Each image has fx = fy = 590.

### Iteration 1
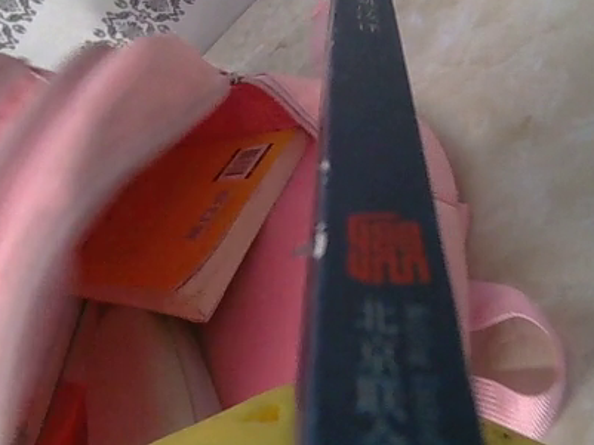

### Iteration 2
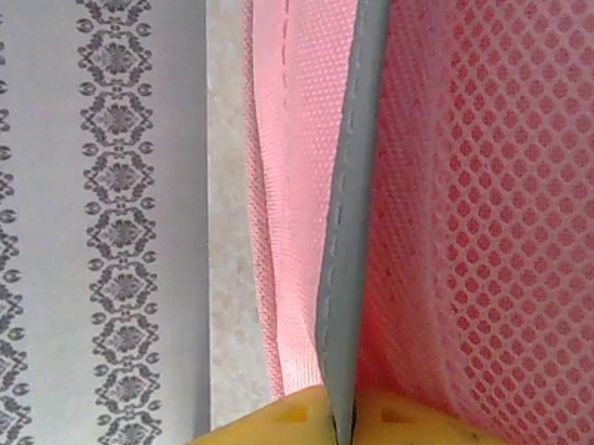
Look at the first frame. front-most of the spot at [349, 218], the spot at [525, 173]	spot at [349, 218]
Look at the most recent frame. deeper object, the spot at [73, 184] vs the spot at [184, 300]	spot at [184, 300]
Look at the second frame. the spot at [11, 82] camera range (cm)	54.4
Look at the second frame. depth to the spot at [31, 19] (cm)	54.1
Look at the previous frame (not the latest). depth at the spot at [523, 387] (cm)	23.1
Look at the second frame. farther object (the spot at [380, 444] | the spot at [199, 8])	spot at [199, 8]
